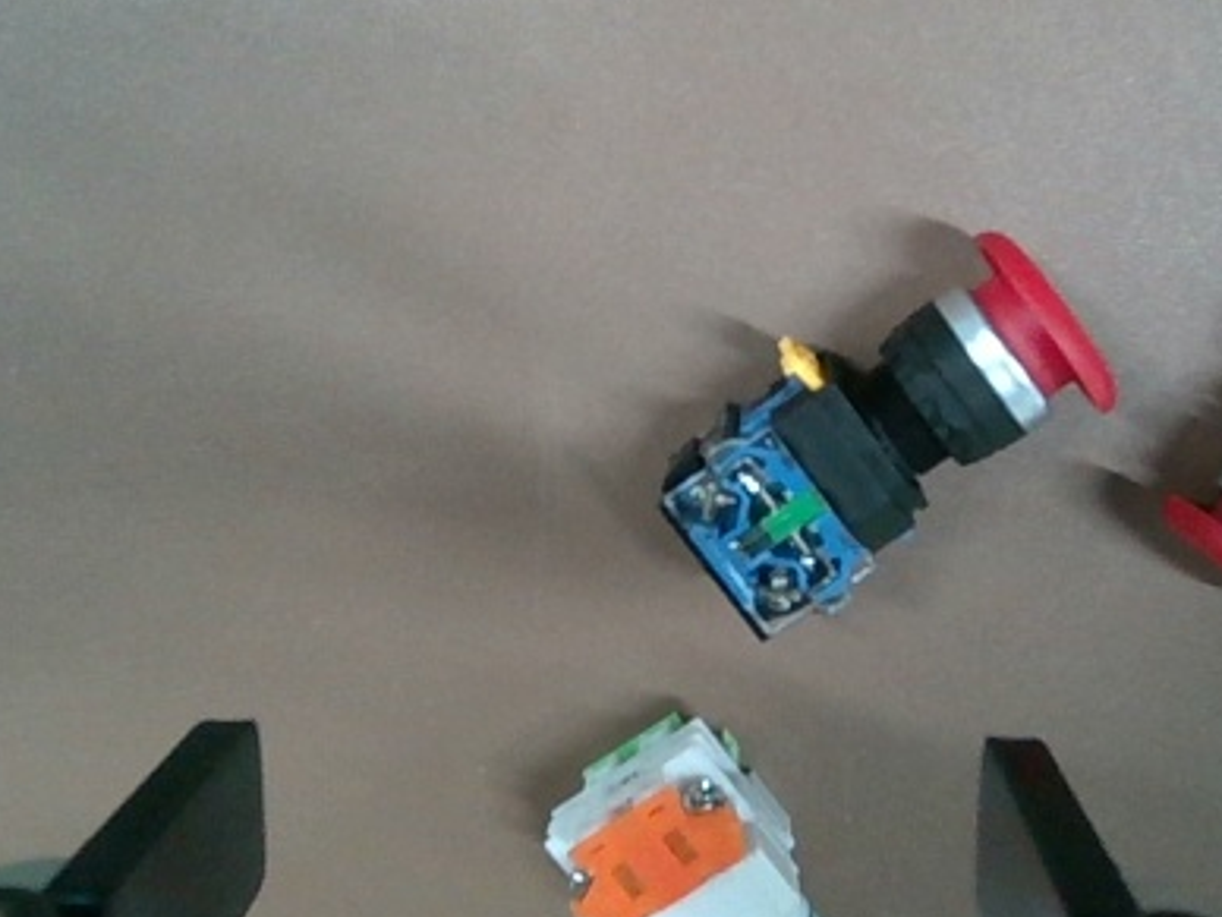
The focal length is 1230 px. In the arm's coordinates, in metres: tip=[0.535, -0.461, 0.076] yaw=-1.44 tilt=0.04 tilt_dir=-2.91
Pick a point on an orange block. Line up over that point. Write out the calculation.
Orange block: at (691, 912)
Going straight down, the gripper lands at: (647, 602)
Offset right in the image ≈ 0.008 m
Offset up in the image ≈ -0.049 m
Image right, in the arm's axes = (cos(yaw), sin(yaw)) = (cos(-1.44), sin(-1.44)) = (0.130, -0.991)
Image up, in the arm's axes = (-sin(yaw), cos(yaw)) = (0.991, 0.130)
Move = offset right × image right + offset up × image up = 0.008 × (0.130, -0.991) + (-0.049) × (0.991, 0.130) = (-0.048, -0.014) m
Target = tip + move = (0.535, -0.461) + (-0.048, -0.014) = (0.487, -0.475) m
Distance to move = √((-0.048)² + (-0.014)²) = 0.050 m
Lined up already (within 0.02 m)? 0.050 ≥ 0.02, so no
